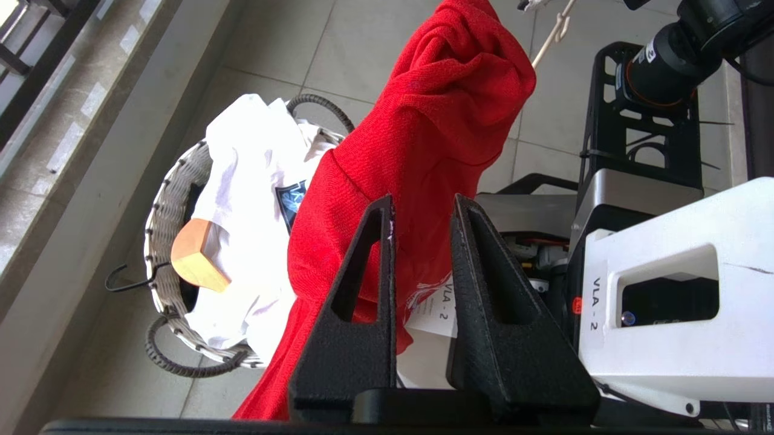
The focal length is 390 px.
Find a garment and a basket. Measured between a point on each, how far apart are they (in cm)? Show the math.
Garment: pixel (267, 150), depth: about 60.9 cm
Basket: pixel (186, 176), depth: about 62.8 cm
Gap across the image: about 14.2 cm
Depth gap = 62.8 - 60.9 = 1.9 cm
Total distance = sqrt(gap across the image^2 + depth gap^2) = sqrt(14.2^2 + 1.9^2) = 14.3 cm
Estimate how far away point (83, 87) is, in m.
0.70
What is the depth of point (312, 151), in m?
0.61
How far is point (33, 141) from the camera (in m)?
0.66
